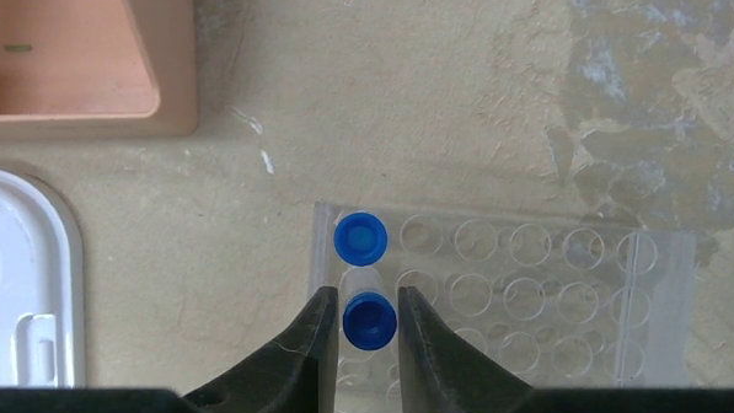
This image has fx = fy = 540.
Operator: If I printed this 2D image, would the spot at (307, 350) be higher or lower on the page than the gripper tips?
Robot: lower
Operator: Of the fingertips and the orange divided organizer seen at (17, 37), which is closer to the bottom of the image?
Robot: the fingertips
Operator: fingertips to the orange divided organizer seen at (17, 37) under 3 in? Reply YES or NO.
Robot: NO
